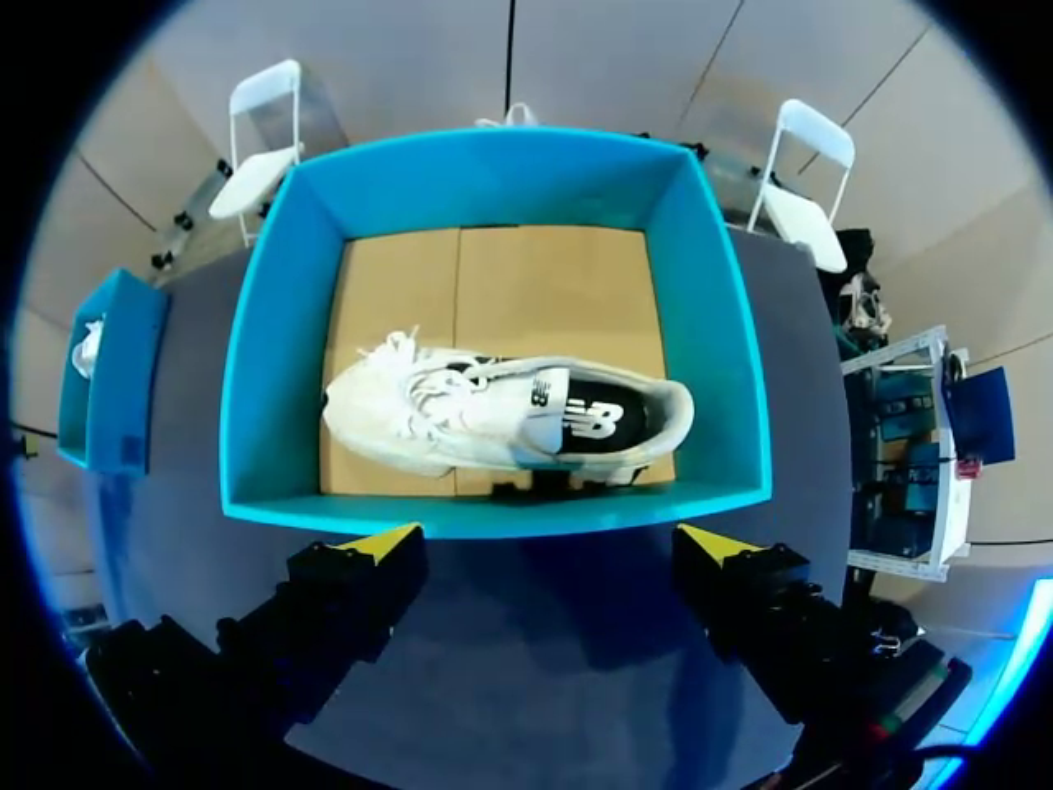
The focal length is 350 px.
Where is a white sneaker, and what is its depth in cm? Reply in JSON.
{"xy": [430, 412], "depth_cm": 22.4}
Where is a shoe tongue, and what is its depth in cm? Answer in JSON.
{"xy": [520, 407], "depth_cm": 21.1}
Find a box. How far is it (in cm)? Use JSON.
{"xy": [473, 176], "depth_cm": 26.7}
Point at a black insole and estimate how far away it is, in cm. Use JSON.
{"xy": [604, 415], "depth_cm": 27.7}
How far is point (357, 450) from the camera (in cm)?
24.7
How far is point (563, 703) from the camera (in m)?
0.274
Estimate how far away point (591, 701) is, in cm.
27.6
